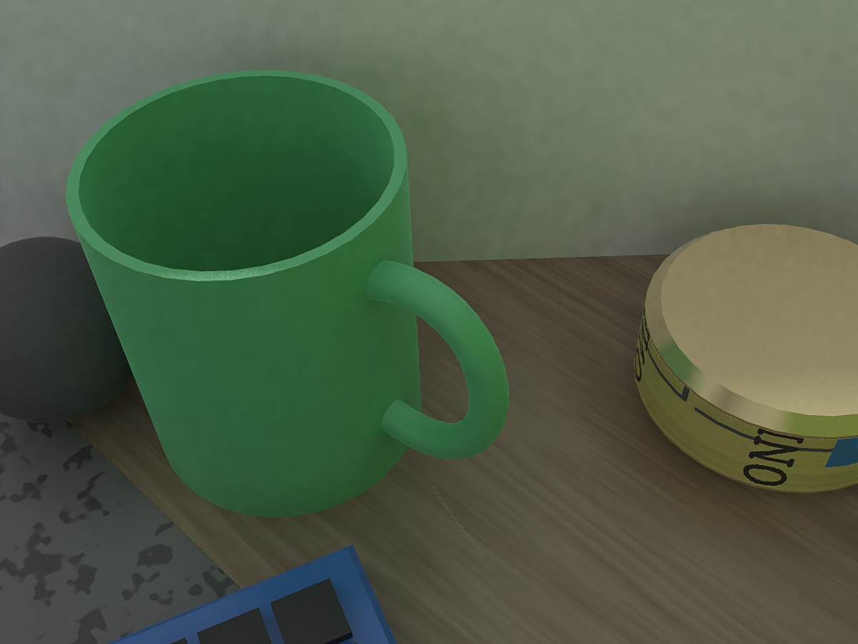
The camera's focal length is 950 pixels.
Q1. How do the spot at pixel x=570, y=405 and the spot at pixel x=809, y=607 compare, which is closer to the camera? Answer in JSON.
A1. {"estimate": "spot at pixel x=809, y=607"}

Q2. How distant is the mug at x=287, y=337 from the ball at x=55, y=334? In centimetres, please. Answer in JSON.
A2. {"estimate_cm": 8}

Q3. Depth to the ball at x=55, y=334, please. In centimetres, please. Answer in JSON.
A3. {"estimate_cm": 27}

Q4. Taking the mug at x=287, y=337 as the closer one, how much farther is the spot at pixel x=48, y=49? In centimetres, please. Answer in JSON.
A4. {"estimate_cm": 6}

Q5. What is the direct line distance between the spot at pixel x=39, y=132 and the spot at pixel x=48, y=49? In centimetres, please. Answer in JSON.
A5. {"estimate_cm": 3}

Q6. How far from the camera would you say the spot at pixel x=638, y=317 is? In centimetres, please. Answer in JSON.
A6. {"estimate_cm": 33}

Q7. What's the distance to the spot at pixel x=39, y=132 from the camera position? In centimetres, please. Answer in JSON.
A7. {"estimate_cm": 31}

Q8. From this vantage point, how far off is the spot at pixel x=71, y=232? In centimetres, please. Answer in JSON.
A8. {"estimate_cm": 34}

